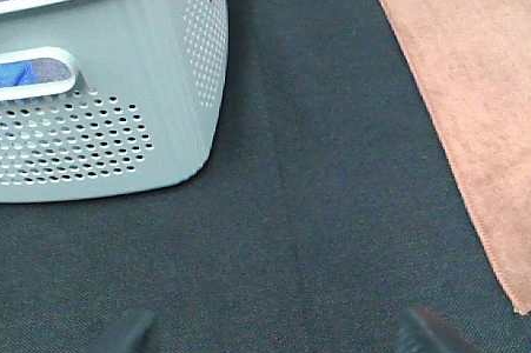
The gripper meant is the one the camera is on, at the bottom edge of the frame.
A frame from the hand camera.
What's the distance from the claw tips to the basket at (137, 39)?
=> about 28.3 cm
